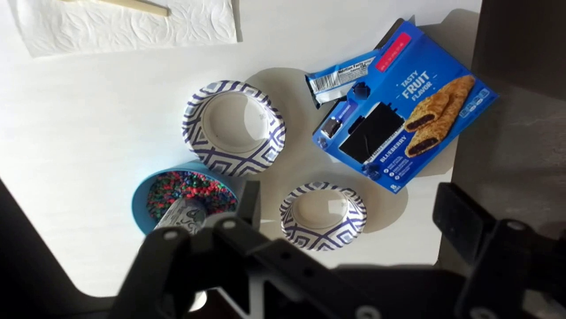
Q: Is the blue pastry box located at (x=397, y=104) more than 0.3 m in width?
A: No
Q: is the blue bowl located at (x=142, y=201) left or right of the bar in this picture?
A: left
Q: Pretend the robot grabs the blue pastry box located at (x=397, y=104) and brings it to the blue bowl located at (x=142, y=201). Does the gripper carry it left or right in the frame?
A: left
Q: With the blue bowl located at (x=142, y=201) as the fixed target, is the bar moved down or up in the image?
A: down
